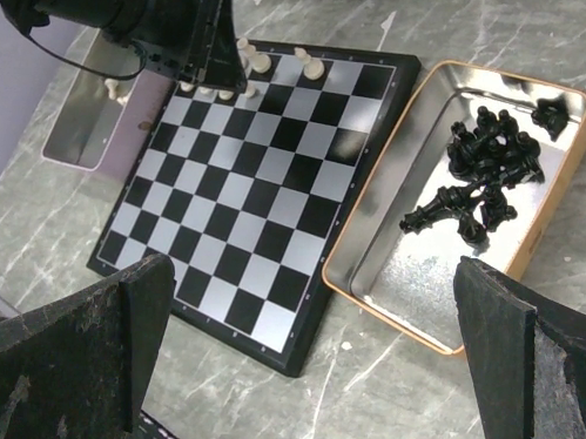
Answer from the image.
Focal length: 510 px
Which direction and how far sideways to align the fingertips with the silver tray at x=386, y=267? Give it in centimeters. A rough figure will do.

5 to the right

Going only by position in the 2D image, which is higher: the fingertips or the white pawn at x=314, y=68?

the white pawn at x=314, y=68

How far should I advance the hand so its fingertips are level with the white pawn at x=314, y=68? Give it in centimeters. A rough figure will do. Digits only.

32

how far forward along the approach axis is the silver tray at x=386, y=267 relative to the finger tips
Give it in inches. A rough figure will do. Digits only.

6

